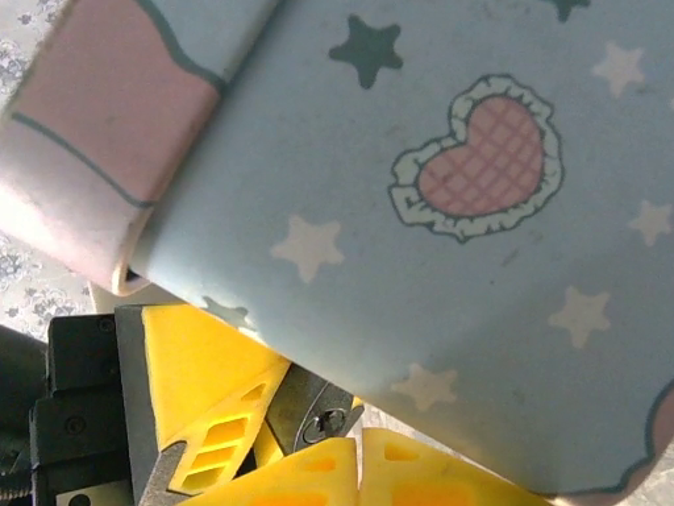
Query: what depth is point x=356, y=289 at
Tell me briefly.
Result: The depth of point x=356, y=289 is 6.2 cm.
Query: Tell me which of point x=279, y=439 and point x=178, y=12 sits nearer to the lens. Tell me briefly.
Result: Between point x=279, y=439 and point x=178, y=12, the one more in the foreground is point x=178, y=12.
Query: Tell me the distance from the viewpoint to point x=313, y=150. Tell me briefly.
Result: From the lens, point x=313, y=150 is about 5.9 cm away.
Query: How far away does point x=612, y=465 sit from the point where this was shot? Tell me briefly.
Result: Along the camera's viewing axis, point x=612, y=465 is 6.2 cm out.
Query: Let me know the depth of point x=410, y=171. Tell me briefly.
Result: In camera coordinates, point x=410, y=171 has a depth of 6.0 cm.
